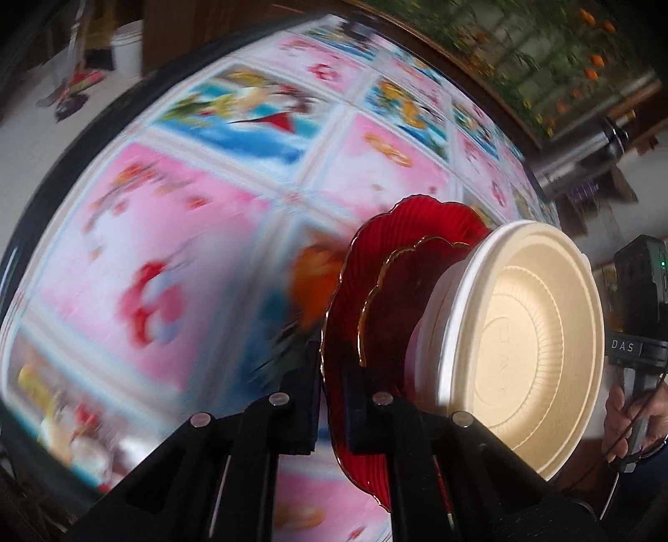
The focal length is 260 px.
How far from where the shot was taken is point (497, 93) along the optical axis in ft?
2.735

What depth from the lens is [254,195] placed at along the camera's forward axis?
0.513 feet

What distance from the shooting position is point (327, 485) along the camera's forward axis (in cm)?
11.9

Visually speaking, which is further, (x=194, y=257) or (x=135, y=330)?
(x=194, y=257)

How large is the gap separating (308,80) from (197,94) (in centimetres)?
12.3

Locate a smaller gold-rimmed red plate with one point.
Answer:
(400, 292)

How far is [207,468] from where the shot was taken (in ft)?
0.154

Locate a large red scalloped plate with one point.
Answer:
[358,267]

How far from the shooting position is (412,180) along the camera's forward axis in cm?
22.7

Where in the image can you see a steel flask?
(580,158)

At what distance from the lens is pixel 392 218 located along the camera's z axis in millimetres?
127

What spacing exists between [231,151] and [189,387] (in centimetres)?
15.6

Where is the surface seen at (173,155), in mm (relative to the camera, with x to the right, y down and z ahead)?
(-112, -88, 138)

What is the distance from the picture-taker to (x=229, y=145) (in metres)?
0.158

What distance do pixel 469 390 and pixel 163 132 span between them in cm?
24.0

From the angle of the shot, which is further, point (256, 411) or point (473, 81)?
point (473, 81)

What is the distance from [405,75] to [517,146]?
0.437 metres

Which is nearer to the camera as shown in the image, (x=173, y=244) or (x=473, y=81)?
(x=173, y=244)

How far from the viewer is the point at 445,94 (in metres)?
0.378

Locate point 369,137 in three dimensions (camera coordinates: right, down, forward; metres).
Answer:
(0.035, -0.140, 0.221)
